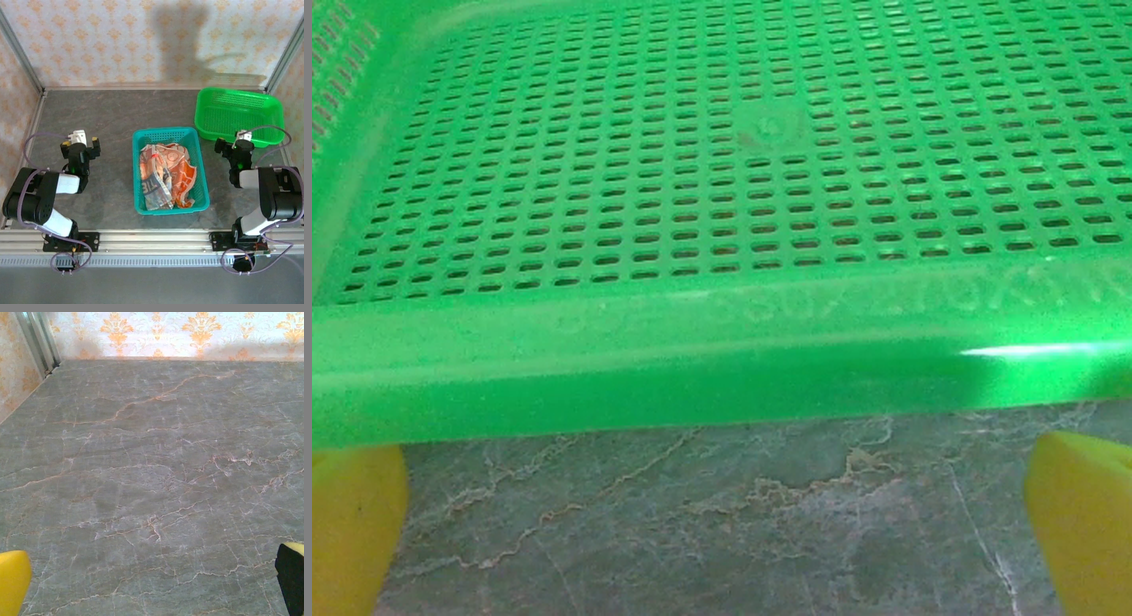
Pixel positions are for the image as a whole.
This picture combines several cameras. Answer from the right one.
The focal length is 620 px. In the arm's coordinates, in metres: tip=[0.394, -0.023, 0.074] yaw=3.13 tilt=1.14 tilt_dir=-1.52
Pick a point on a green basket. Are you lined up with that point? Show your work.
Green basket: at (708, 363)
Spot straight below the gripper: (749, 549)
Gap right in the image ≈ 0.001 m
Gap up in the image ≈ 0.008 m
Image right, in the arm's axes = (cos(yaw), sin(yaw)) = (cos(3.13), sin(3.13)) = (-1.000, 0.012)
Image up, in the arm's axes = (-sin(yaw), cos(yaw)) = (-0.012, -1.000)
Move = gap right × image right + gap up × image up = 0.001 × (-1.000, 0.012) + 0.008 × (-0.012, -1.000) = (-0.001, -0.008) m
Goal = tip + move = (0.394, -0.023) + (-0.001, -0.008) = (0.393, -0.031) m
Distance to move = √((-0.001)² + (-0.008)²) = 0.008 m
Lined up (within 0.02 m)? 0.008 < 0.02, so yes
